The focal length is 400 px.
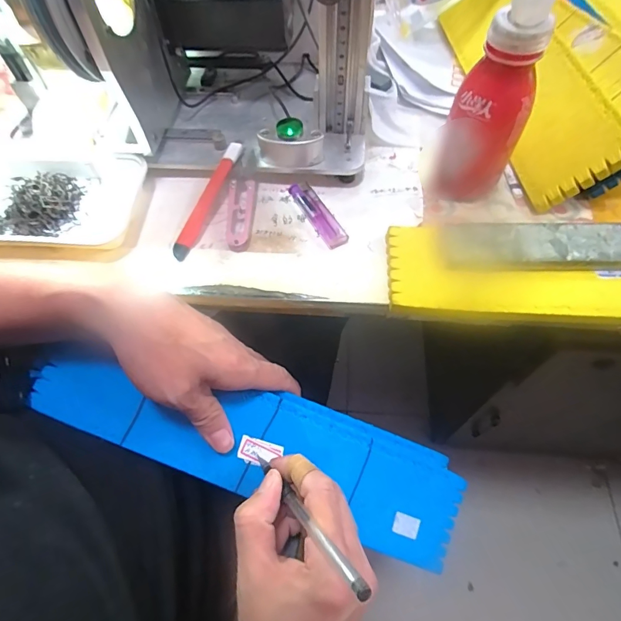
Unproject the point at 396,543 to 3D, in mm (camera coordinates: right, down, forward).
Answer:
(67, 182, 310)

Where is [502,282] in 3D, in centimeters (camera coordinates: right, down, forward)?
(14.1, -2.0, 29.9)

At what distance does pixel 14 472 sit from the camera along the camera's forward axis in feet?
0.763

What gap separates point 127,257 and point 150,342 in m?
0.126

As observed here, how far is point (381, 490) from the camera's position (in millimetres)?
317

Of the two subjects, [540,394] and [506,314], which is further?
[540,394]

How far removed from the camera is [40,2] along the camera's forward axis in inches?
10.12

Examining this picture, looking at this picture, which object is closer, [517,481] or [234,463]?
[234,463]

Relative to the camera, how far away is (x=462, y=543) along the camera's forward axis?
82.0cm

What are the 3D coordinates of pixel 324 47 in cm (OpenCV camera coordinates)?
(1.1, -20.9, 32.6)

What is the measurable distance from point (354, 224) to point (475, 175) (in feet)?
0.365

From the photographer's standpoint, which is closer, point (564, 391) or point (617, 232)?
point (617, 232)

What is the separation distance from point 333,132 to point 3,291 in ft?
0.993

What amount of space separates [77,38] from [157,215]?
0.449 feet

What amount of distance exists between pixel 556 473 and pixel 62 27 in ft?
3.463

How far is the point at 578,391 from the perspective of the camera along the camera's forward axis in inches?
20.58

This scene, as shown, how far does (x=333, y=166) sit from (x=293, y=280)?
117mm

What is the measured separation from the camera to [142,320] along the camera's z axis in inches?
10.06

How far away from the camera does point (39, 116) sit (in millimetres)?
403

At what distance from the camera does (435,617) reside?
0.749 m

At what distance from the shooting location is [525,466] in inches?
34.33

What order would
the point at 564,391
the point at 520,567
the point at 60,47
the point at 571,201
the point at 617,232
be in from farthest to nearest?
the point at 520,567, the point at 564,391, the point at 571,201, the point at 617,232, the point at 60,47

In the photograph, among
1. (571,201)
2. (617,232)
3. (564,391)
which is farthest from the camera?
(564,391)
